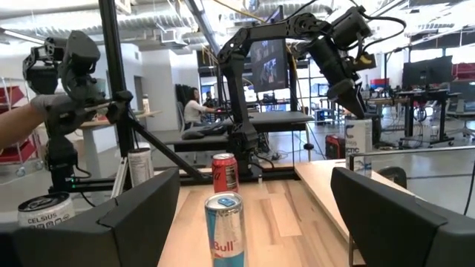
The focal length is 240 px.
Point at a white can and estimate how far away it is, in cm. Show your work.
Pixel: (141, 165)
Opposite edges: (130, 168), (152, 165)
Size in pixels = √((152 - 130)² + (168 - 165)²) = 22 px
Physical size ≈ 5.3 cm
Depth = focal length × physical size / size in pixels = 240 × 5.3 / 22 = 57.8 cm
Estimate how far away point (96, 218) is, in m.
0.06
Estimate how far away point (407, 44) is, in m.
4.60
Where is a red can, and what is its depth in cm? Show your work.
Pixel: (225, 163)
Opposite edges: (212, 172), (237, 172)
Size in pixels = 237 - 212 = 25 px
Physical size ≈ 6.2 cm
Depth = focal length × physical size / size in pixels = 240 × 6.2 / 25 = 59.5 cm
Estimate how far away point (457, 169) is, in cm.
303.5
